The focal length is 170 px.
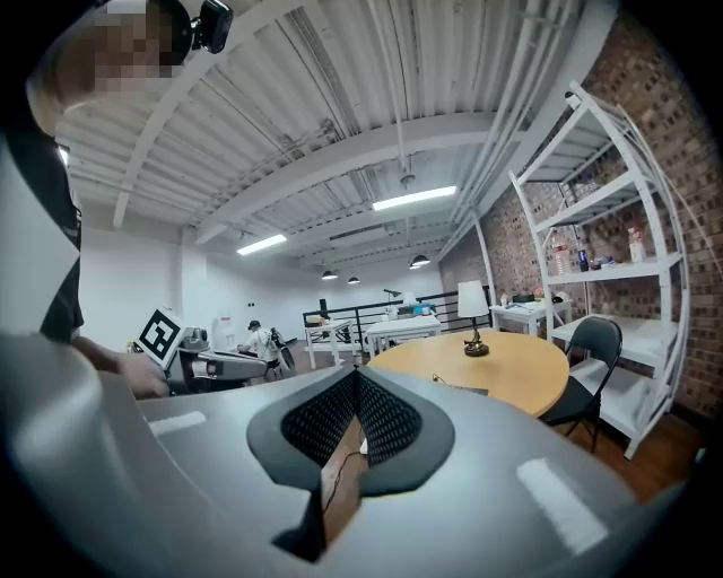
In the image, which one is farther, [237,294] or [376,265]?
[376,265]

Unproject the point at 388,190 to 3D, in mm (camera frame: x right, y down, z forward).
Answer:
(525, -1735, 2861)

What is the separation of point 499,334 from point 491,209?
2.712m

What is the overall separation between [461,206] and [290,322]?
5544mm

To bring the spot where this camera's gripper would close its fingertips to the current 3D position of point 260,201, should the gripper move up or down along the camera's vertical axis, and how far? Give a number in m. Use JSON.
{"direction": "up", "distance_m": 1.215}

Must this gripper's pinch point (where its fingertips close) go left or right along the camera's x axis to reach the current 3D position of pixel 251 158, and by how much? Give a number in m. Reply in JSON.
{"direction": "left", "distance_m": 1.335}

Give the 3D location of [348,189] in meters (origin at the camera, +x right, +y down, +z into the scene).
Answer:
(-0.184, -1.645, 2.693)

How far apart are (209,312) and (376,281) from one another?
14.681ft

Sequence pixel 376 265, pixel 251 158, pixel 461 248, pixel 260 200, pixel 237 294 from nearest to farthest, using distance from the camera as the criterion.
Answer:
pixel 251 158, pixel 260 200, pixel 237 294, pixel 461 248, pixel 376 265

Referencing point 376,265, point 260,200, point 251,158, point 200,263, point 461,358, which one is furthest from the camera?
point 376,265

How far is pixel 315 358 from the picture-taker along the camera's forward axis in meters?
3.492

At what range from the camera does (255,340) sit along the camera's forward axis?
2.465 m

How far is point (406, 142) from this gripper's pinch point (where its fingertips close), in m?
2.104

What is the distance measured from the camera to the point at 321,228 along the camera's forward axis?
3852 millimetres

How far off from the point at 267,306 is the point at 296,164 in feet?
12.694

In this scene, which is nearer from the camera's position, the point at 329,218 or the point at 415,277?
the point at 329,218

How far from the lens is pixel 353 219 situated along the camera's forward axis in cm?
362.0

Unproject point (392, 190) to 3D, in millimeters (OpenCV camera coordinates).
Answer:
(612, -1748, 2876)

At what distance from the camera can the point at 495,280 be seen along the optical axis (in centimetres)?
282.6

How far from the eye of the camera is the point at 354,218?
3.611 meters

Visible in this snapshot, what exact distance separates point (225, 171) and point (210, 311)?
9.078ft

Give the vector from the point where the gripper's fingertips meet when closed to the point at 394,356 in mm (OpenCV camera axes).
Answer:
(233, 400, 921)

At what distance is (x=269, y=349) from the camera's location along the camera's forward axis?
248.8 cm

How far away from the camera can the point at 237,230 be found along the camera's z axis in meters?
3.141

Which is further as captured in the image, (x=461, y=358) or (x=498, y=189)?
(x=498, y=189)

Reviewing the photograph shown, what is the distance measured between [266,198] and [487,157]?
3.049 meters

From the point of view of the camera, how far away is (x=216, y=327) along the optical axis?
9.594ft
